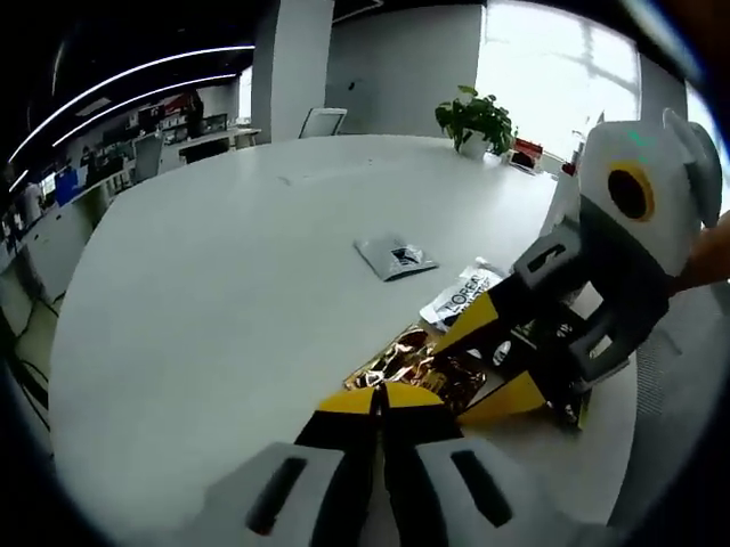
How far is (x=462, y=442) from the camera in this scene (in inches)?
2.14

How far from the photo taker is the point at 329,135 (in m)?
1.25

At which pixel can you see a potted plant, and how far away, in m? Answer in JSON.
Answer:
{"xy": [477, 120], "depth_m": 0.770}

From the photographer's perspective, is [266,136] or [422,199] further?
[266,136]

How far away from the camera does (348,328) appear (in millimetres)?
158

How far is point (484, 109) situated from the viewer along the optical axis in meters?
0.75

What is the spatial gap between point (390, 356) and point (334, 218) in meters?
0.20

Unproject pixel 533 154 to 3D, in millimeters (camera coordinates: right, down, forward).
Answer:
(1101, -800, 1206)

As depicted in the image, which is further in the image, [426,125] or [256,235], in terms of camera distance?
[426,125]

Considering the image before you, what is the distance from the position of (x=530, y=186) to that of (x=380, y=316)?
0.80 metres

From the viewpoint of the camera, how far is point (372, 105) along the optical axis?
2612 mm

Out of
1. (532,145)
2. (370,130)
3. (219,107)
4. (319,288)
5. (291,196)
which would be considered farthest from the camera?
(219,107)

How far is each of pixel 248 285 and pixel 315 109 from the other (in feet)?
3.52

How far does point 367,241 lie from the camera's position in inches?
9.76

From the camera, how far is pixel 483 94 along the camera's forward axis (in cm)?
178.2

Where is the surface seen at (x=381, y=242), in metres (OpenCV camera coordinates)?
(0.012, -0.032, 0.248)

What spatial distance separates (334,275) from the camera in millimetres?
202

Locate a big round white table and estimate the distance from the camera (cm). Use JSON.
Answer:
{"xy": [205, 262], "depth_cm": 20.0}

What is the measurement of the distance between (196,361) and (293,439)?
0.271 ft
